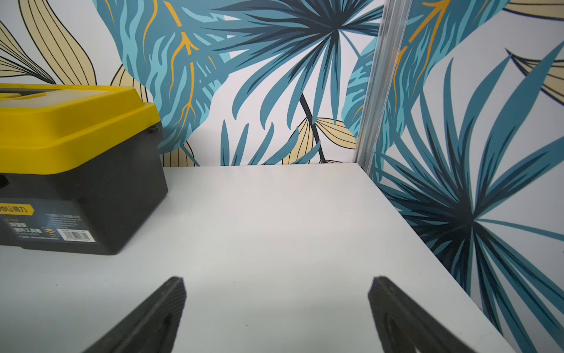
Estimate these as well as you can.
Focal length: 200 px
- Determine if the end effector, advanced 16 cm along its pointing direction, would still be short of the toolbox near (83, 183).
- no
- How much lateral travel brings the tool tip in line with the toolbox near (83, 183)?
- Roughly 8.0 in left.
